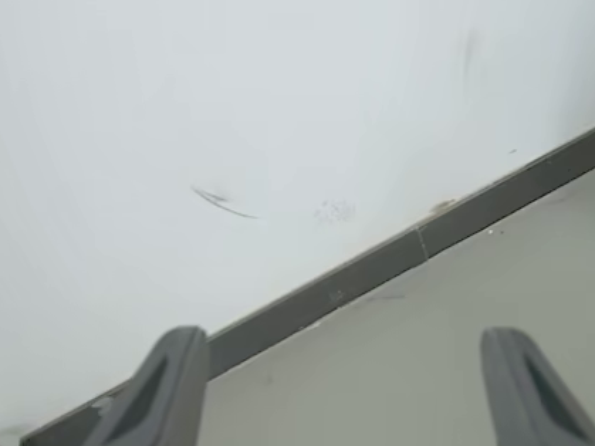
Compute the norm of the vector from the surface at <63, 293> to the surface at <467, 235>. Reply in plain English.
Answer: A straight line from the surface at <63, 293> to the surface at <467, 235> would be 40.7 centimetres long.
Tell me how far into the scene the surface at <473, 208> sits, measured from the camera. Reply in plain English.
Answer: The range from the camera to the surface at <473, 208> is 72.5 centimetres.
Estimate the camera's range to the surface at <482, 283>. Reply in plain English.
Answer: The depth at the surface at <482, 283> is 67.6 centimetres.
In this picture, how far from the camera is the surface at <63, 293>? Reply in plain English.
Answer: Along the camera's viewing axis, the surface at <63, 293> is 65.3 centimetres out.
From where this photo was taken, how far away is the surface at <469, 281>? Reply in plain English.
Answer: From the viewpoint of this photo, the surface at <469, 281> is 68.5 centimetres away.
Tell me the distance from the viewpoint to the surface at <308, 165>. Reply in plain English.
Answer: Along the camera's viewing axis, the surface at <308, 165> is 65.6 centimetres out.
How far away from the viewer does the surface at <162, 199> sit? Reply in plain English.
Answer: Seen from the camera, the surface at <162, 199> lies at a depth of 63.5 centimetres.
